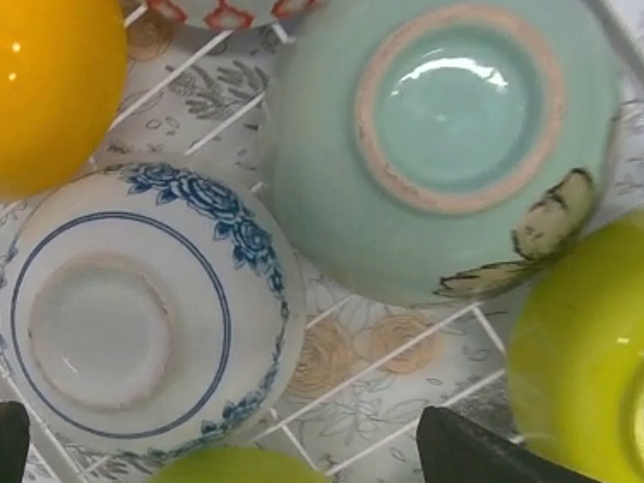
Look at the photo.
A crop window starts centred on the image; to bring it closer to the blue-white bowl seen at 151,300, should it slide right or left?
left
Hit the blue-white bowl seen at 151,300 from its right side, as seen in the image: would it move toward the picture's middle?
no
